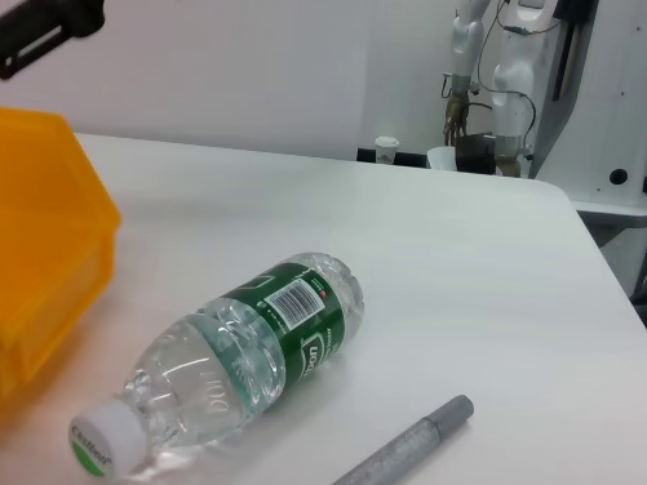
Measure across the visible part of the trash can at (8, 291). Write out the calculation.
Real size ≈ 17.2 cm
Endpoints: (8, 110), (8, 422)
Apparent size = 422 − 110 = 312 px
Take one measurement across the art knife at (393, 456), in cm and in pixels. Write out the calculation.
Real size ≈ 1.5 cm
Endpoints: (385, 445), (406, 473)
Apparent size = √((406 − 385)² + (473 − 445)²) = 35 px
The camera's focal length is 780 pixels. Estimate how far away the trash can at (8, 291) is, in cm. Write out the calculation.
Depth = focal length × real size ÷ apparent size = 780 × 17.2 ÷ 312 = 43.0 cm
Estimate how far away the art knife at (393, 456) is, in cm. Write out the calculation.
Depth = focal length × real size ÷ apparent size = 780 × 1.5 ÷ 35 = 33.4 cm
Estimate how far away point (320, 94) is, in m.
0.779
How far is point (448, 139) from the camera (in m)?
2.443
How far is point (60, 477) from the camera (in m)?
0.355
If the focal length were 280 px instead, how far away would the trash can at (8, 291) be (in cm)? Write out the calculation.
Depth = focal length × real size ÷ apparent size = 280 × 17.2 ÷ 312 = 15.4 cm
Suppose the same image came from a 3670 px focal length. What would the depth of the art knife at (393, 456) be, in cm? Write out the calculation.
Depth = focal length × real size ÷ apparent size = 3670 × 1.5 ÷ 35 = 157.3 cm
